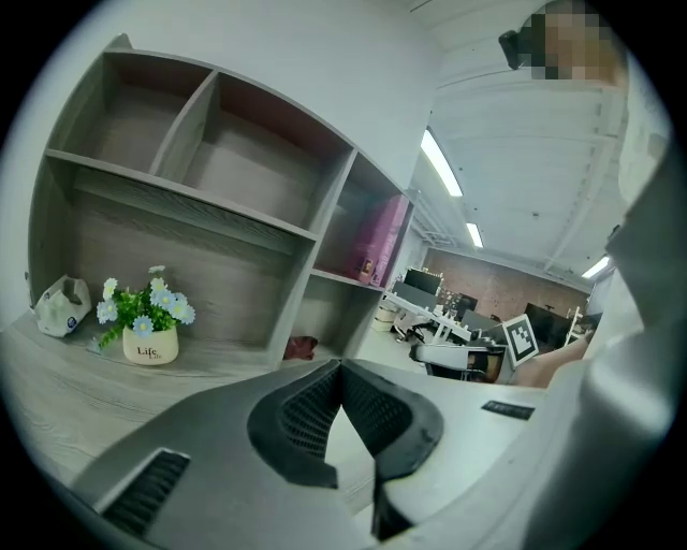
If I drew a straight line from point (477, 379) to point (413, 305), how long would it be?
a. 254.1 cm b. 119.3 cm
a
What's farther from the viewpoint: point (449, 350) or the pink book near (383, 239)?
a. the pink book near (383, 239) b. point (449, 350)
a
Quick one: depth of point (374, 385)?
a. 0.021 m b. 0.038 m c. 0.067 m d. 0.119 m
c
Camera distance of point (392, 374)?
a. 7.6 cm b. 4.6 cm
a
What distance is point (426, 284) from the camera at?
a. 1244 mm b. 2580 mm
b
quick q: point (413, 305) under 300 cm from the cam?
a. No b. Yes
b
